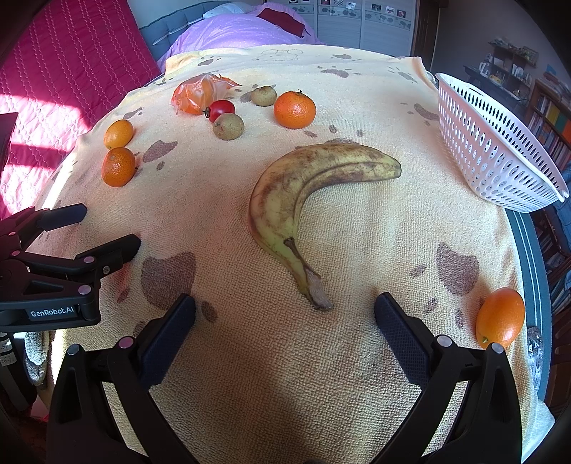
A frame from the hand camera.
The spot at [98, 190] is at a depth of 0.171 metres.
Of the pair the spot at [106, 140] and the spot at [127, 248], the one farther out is the spot at [106, 140].
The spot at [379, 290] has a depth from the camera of 0.110 metres.
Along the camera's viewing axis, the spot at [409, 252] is 0.122 metres out.
